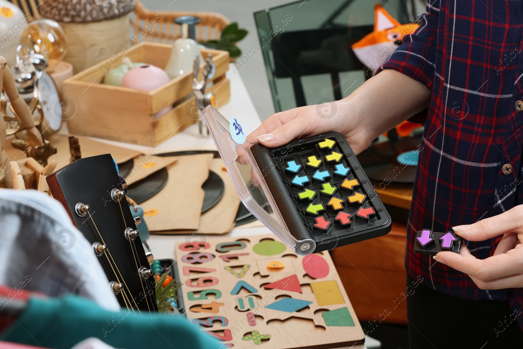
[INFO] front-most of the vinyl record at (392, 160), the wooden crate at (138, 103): wooden crate
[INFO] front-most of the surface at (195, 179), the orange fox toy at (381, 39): surface at (195, 179)
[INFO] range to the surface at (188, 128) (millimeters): 1588
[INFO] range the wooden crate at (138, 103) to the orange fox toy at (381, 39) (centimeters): 66.2
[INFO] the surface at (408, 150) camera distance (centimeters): 169.5
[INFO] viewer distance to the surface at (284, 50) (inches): 68.4
